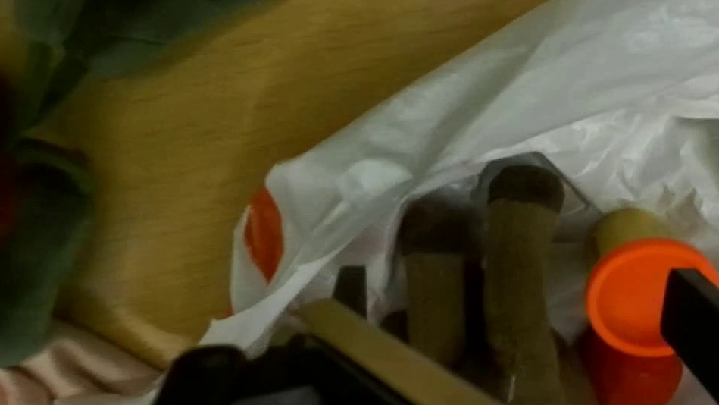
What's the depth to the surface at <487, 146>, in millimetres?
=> Roughly 201 millimetres.
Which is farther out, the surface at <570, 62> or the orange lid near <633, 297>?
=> The orange lid near <633, 297>, it's more distant.
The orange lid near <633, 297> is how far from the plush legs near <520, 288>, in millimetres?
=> I'd say 46 millimetres.
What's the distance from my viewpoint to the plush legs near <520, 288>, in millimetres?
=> The depth is 216 millimetres.
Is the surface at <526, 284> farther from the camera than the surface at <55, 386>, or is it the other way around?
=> Probably the surface at <55, 386>.
